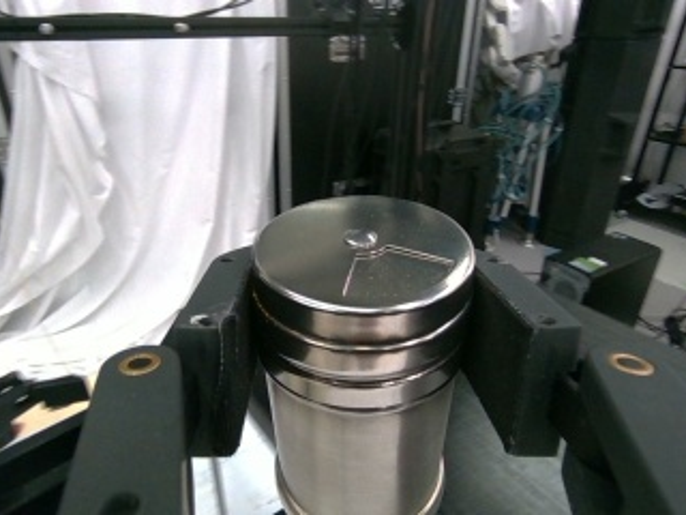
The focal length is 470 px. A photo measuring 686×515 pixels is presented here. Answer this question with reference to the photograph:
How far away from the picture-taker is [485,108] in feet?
8.027

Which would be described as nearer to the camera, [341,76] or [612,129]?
[341,76]

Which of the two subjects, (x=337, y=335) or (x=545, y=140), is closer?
(x=337, y=335)

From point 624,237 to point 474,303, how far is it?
1895 millimetres

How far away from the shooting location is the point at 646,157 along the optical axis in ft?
9.601

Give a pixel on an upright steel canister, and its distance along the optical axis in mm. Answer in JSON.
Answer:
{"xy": [363, 365], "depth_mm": 75}

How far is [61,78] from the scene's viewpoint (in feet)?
4.402

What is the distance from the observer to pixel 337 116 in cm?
198.3

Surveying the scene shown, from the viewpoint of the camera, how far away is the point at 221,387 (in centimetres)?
7.2

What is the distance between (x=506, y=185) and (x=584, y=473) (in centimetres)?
231.6

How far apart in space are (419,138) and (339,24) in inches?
14.88

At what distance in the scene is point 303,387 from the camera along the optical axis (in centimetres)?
8.0

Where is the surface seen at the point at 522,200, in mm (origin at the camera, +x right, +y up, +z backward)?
(887, 283, -2378)

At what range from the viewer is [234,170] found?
1753 mm

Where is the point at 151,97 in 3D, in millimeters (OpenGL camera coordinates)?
(-658, 547, -1549)

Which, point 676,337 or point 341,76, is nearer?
point 676,337

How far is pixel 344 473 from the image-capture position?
8.7cm

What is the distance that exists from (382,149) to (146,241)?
108.5cm
